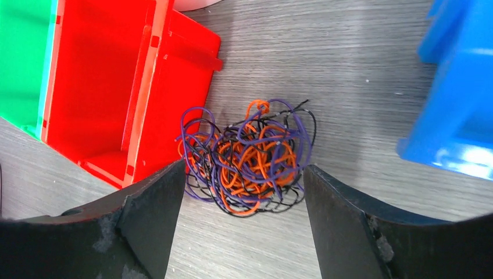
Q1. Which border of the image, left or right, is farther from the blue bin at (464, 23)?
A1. left

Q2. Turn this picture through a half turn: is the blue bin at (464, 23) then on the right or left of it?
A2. left

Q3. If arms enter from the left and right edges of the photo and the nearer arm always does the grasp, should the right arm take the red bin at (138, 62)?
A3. no

